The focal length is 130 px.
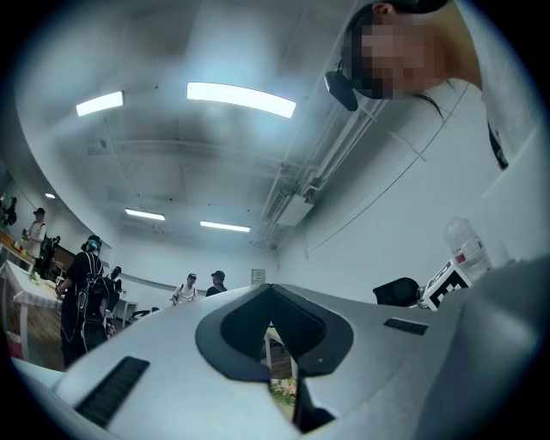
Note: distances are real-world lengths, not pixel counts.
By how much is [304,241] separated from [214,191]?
2530 mm

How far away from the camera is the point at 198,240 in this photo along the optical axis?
4033mm

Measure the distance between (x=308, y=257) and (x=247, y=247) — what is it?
97.49 inches

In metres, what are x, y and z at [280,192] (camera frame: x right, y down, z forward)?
(0.107, -0.535, 2.446)

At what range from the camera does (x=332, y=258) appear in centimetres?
220.8

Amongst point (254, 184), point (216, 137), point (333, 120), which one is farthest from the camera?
point (254, 184)

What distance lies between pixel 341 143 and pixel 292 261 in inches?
122.14

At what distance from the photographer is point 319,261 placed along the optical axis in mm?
2542

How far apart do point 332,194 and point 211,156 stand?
96.99 inches

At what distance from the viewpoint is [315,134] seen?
2081 millimetres

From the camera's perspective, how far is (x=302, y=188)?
2351 mm

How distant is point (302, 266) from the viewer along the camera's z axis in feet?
10.04

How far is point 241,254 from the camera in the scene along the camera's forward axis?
4.37 meters

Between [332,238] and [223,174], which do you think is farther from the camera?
[223,174]

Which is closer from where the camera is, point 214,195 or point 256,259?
point 214,195

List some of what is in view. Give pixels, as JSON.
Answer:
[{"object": "flowers", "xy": [281, 389]}]

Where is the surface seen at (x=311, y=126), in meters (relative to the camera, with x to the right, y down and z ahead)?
(0.648, -1.657, 1.964)

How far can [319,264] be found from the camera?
8.256 ft
